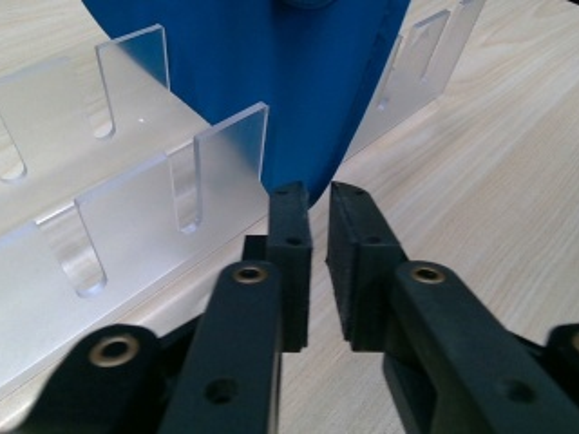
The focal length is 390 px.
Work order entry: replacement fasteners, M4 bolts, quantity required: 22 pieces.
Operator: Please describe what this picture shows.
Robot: A black two-fingered gripper is positioned over a light wood-grain surface, near a blue object with a curved edge and clear slotted plastic panels.
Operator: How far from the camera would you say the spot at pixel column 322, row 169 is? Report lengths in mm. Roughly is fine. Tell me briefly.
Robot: 145 mm, roughly.
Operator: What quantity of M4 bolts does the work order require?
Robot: 22 pieces
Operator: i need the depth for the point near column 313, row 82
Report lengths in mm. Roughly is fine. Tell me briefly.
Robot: The point near column 313, row 82 sits about 137 mm away.
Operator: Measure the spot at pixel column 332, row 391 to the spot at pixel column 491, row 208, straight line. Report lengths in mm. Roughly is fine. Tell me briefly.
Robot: About 127 mm apart.
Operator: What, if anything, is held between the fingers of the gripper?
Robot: Nothing appears to be held
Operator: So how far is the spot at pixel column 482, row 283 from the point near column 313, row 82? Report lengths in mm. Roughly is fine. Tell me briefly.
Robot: About 118 mm, straight-line.
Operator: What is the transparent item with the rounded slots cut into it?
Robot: A clear plastic slotted rack
